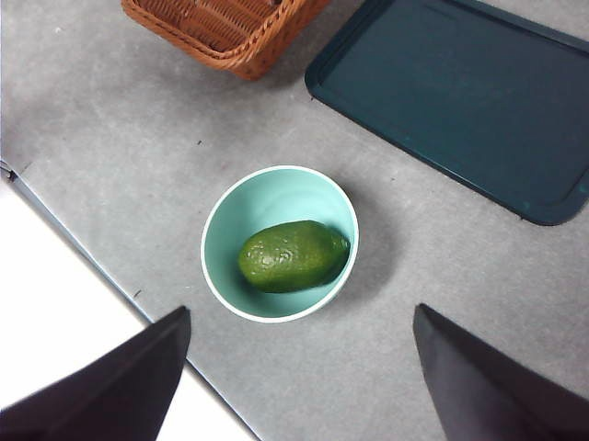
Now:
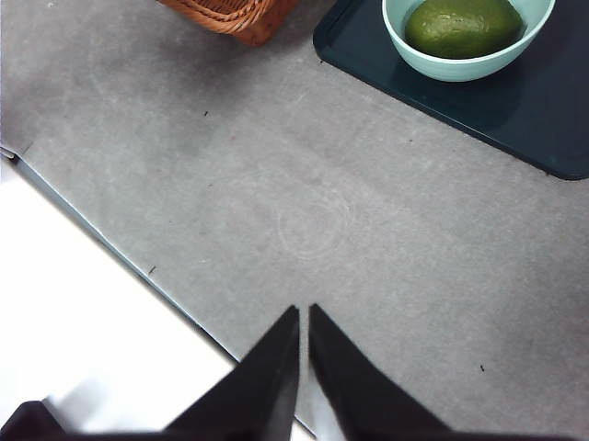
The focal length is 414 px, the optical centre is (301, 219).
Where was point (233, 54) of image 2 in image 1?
[228, 87]
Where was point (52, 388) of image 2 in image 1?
hidden
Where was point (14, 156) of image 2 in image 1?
[11, 173]
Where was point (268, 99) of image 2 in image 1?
[259, 132]
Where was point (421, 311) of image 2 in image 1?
[394, 348]
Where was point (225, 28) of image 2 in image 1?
[220, 64]
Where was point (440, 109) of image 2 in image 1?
[421, 151]
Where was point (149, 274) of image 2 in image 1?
[134, 297]
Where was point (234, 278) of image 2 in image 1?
[216, 306]
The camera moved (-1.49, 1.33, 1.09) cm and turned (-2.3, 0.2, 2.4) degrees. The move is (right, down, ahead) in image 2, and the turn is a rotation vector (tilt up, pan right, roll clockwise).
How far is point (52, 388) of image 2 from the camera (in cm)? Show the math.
In image 1: hidden, so can't triangulate
Depth by eye ≈ 35.3 cm
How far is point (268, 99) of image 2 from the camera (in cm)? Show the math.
In image 1: (259, 132)
Lens distortion: small
Corrected for the turn = (259, 132) rotated by (2.3, -0.2, -2.4) degrees = (253, 116)
Shift in y = 116 - 99 = 17 px
Pixels from centre = 116 - 219 = -103 px
Depth = (focal length · move down - pixels from centre · move ahead) / shift = (414 · 1.33 - (-103) · 1.09) / 17 = (550.62 - (-112.27)) / 17 = 662.89 / 17 = 39.0 cm
